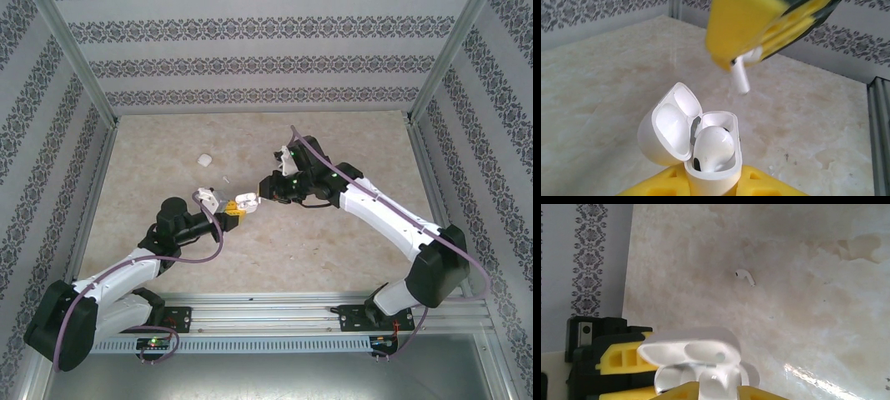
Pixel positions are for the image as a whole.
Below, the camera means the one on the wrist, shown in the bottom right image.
The side offset from the fingertips to the loose earbud at (745, 277) works out to 0.038 m to the right.
The approach depth from the fingertips to the loose earbud at (745, 277) is about 0.261 m.
